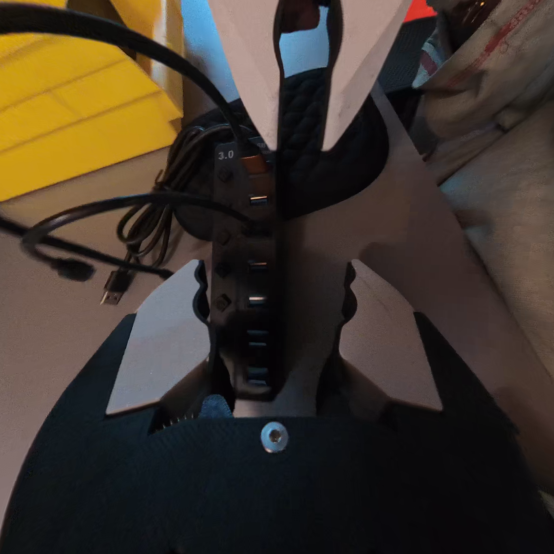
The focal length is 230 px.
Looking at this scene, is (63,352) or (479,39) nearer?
(479,39)

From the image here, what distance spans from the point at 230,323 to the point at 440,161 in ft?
0.820

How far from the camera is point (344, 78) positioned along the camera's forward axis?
7.9cm

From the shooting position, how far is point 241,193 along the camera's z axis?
15.6 cm

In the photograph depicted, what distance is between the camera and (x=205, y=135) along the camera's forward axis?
0.177 metres

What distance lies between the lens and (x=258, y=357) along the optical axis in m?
0.139

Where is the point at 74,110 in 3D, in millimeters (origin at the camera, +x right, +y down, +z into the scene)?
(-164, -135, 188)

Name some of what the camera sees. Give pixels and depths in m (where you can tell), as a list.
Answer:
- black quilted pouch (329, 164): 0.168 m
- copper-coloured plug (253, 163): 0.147 m
- thinner black cable (179, 198)
- loose USB plug (112, 290): 0.194 m
- long black USB hub (244, 299): 0.146 m
- yellow box (75, 105): 0.184 m

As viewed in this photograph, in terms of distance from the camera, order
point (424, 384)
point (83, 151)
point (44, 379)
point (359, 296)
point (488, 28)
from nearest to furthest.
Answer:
point (424, 384) → point (359, 296) → point (488, 28) → point (44, 379) → point (83, 151)

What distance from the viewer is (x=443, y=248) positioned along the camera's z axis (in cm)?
15.3

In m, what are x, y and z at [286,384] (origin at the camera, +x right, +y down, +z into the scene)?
(0.006, 0.072, 0.155)

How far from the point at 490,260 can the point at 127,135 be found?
30.3 centimetres

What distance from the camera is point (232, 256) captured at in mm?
153

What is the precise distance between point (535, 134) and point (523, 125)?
2.5 cm

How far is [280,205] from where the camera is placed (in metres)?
0.164

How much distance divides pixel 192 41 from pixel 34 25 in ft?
1.037

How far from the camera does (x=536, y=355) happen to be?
12.7cm

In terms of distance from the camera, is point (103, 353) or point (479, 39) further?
point (479, 39)
